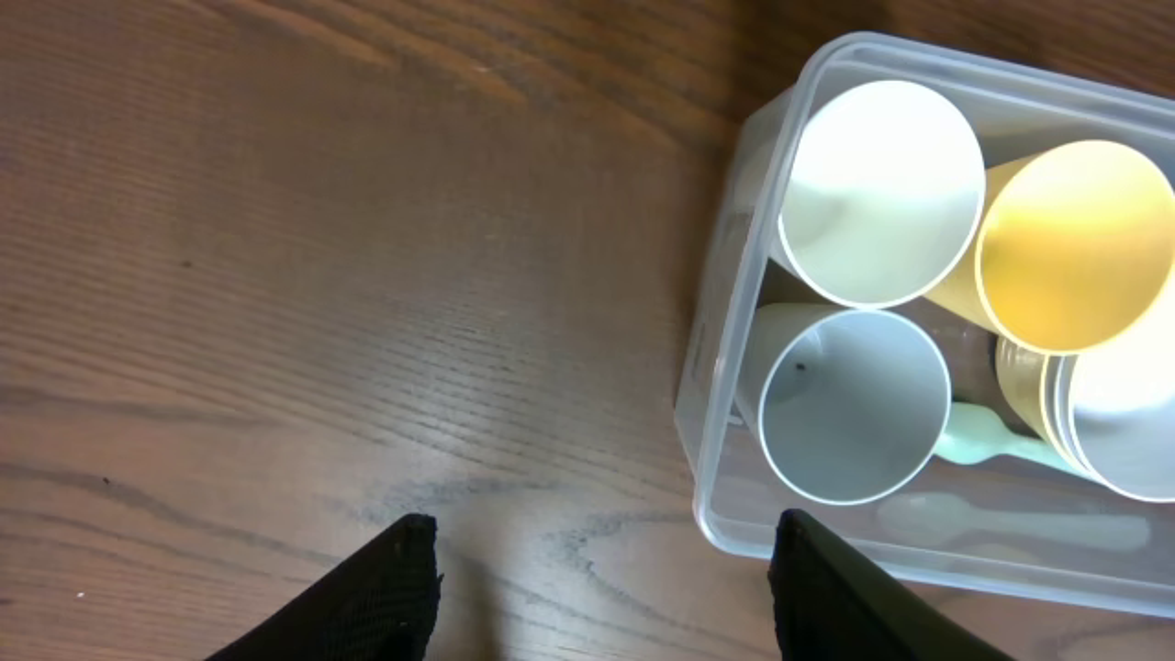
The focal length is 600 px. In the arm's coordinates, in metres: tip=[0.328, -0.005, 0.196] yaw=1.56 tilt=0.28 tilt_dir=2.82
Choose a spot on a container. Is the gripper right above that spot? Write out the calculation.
Container: pixel (1034, 109)
Going straight down, the gripper lands at: (552, 319)
Error right in the image ≈ 0.165 m
Error up in the image ≈ 0.090 m
Image right, in the arm's axes = (cos(yaw), sin(yaw)) = (cos(1.56), sin(1.56)) = (0.011, 1.000)
Image up, in the arm's axes = (-sin(yaw), cos(yaw)) = (-1.000, 0.011)
Move = error right · image right + error up · image up = 0.165 · (0.011, 1.000) + 0.090 · (-1.000, 0.011) = (-0.088, 0.166) m
New position = tip + move = (0.328, -0.005) + (-0.088, 0.166) = (0.240, 0.161) m
Distance to move = √((-0.088)² + 0.166²) = 0.188 m
Lined up (within 0.02 m)? 0.188 ≥ 0.02, so no
